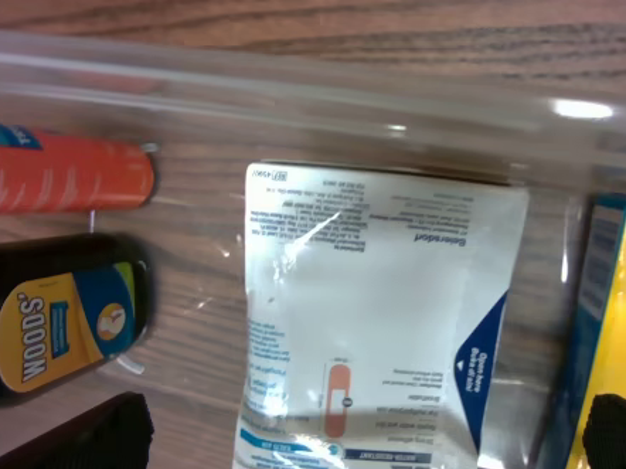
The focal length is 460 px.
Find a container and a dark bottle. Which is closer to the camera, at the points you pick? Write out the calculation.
Container: at (225, 111), depth ≈ 18.2 cm
Dark bottle: at (33, 306), depth ≈ 14.4 cm
Compare the depths: 14.4 < 18.2
Closer to the camera: dark bottle
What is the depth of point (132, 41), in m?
0.186
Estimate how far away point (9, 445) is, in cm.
22.8
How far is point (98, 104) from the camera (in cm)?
19.2
